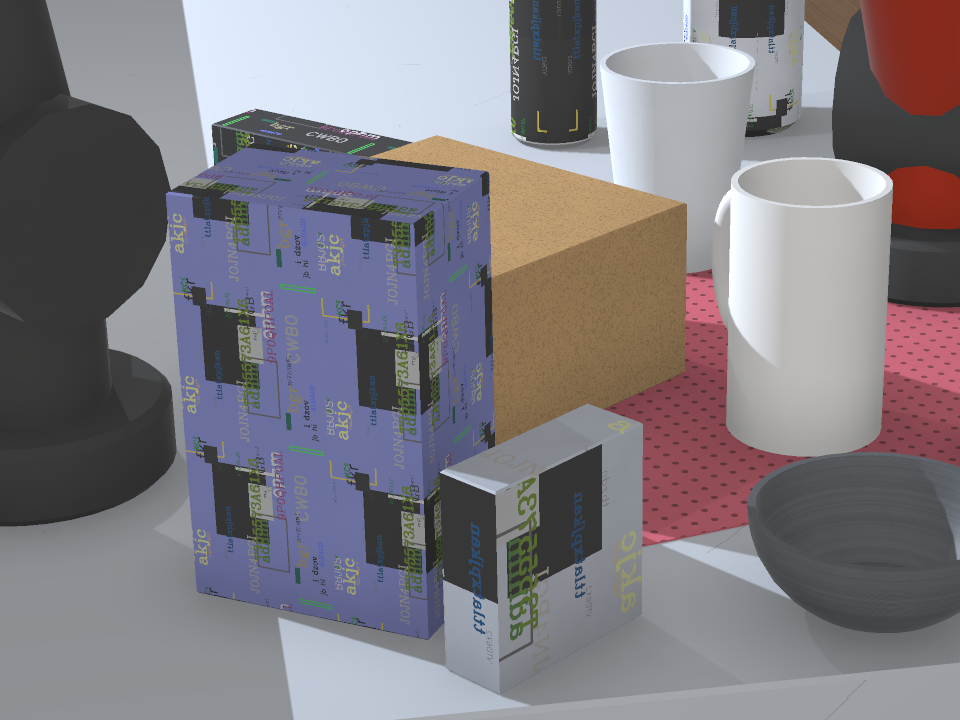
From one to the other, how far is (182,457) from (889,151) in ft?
1.28

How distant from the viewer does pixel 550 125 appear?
1.42m

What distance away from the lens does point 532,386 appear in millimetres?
1023

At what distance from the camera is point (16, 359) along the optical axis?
96.5 cm

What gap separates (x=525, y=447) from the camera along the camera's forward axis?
0.84 metres

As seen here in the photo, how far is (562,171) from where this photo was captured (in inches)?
43.96

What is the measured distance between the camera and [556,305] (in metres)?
1.02

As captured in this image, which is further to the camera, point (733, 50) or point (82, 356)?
point (733, 50)

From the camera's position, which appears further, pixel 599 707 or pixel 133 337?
pixel 133 337

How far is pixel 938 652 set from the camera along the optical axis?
33.82 inches

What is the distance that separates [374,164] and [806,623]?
0.781ft

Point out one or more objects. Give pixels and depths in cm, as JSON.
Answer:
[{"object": "box", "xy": [330, 375], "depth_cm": 84.9}, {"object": "cup", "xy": [679, 127], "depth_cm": 118.5}]

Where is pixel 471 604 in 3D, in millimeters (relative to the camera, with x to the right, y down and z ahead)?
(-3, 87, 833)

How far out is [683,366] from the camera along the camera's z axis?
1.10 metres

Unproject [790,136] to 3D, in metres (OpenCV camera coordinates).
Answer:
(0.193, -0.139, 1.445)

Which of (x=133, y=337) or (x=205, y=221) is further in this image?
(x=133, y=337)

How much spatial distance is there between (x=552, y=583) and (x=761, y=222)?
0.716 feet

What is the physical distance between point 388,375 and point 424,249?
0.05m
